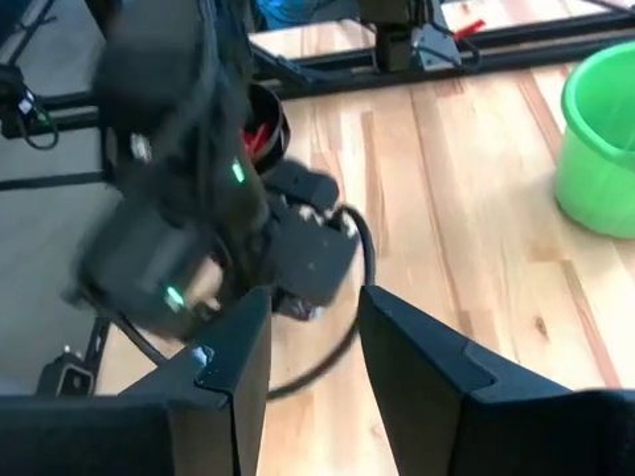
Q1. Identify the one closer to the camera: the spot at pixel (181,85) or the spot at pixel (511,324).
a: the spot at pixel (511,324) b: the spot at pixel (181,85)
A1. b: the spot at pixel (181,85)

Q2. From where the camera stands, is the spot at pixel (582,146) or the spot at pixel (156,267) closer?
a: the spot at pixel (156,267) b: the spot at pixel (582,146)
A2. a: the spot at pixel (156,267)

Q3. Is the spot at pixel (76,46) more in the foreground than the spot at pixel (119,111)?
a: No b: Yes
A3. a: No

